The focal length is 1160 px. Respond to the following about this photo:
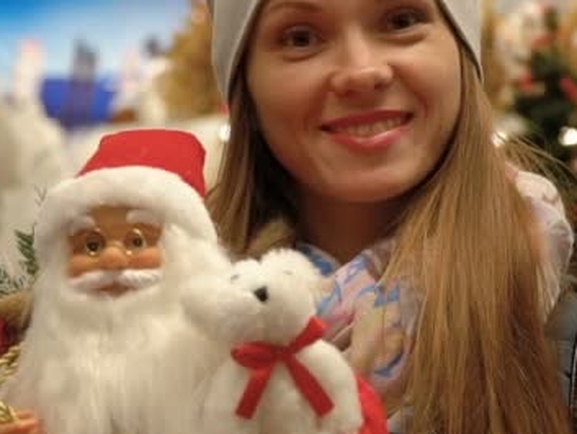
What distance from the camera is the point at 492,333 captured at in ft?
3.76

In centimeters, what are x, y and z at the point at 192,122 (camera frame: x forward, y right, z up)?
(396, -33, 32)

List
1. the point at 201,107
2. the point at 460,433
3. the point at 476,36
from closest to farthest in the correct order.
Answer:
the point at 460,433 → the point at 476,36 → the point at 201,107

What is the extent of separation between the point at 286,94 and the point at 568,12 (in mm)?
3481

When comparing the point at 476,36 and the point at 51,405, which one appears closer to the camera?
the point at 51,405

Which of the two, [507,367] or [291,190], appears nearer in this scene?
[507,367]

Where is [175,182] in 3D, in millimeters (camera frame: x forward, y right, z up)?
(1020, -98, 30)

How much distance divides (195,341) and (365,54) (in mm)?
374

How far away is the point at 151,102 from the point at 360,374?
3.59 m

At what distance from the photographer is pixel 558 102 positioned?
3.53m

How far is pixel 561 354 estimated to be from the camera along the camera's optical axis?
3.90 ft

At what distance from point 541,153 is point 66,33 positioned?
6.17 meters

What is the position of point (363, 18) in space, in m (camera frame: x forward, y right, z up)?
(1.19, 0.08, 0.20)

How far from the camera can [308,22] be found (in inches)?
47.5

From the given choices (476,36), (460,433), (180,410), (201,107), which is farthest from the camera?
(201,107)

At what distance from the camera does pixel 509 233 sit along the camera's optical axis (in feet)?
3.95

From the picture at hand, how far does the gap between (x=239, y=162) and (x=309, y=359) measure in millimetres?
530

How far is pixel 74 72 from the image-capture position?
23.7 ft

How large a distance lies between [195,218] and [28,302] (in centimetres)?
20

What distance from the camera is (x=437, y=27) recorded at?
1.23 metres

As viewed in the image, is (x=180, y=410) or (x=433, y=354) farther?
(x=433, y=354)

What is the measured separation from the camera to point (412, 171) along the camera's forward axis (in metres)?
1.23

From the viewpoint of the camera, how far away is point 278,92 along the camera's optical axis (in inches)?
49.0
